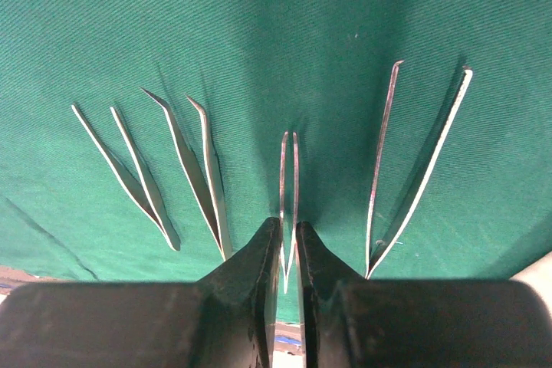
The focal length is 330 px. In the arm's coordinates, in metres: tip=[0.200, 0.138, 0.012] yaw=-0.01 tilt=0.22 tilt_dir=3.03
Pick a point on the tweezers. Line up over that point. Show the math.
Tweezers: at (375, 252)
Spot straight below the gripper: (288, 221)
Offset right in the image ≈ 0.041 m
Offset up in the image ≈ -0.014 m
Image right, in the arm's axes = (cos(yaw), sin(yaw)) = (cos(-0.01), sin(-0.01)) = (1.000, -0.010)
Image up, in the arm's axes = (-sin(yaw), cos(yaw)) = (0.010, 1.000)
Move = offset right * image right + offset up * image up = 0.041 * (1.000, -0.010) + (-0.014) * (0.010, 1.000) = (0.041, -0.014) m
Goal = tip + move = (0.200, 0.138) + (0.041, -0.014) = (0.241, 0.124) m
Distance to move = sqrt(0.041^2 + (-0.014)^2) = 0.043 m
Lined up before moving (within 0.02 m)? 0.043 >= 0.02, so no
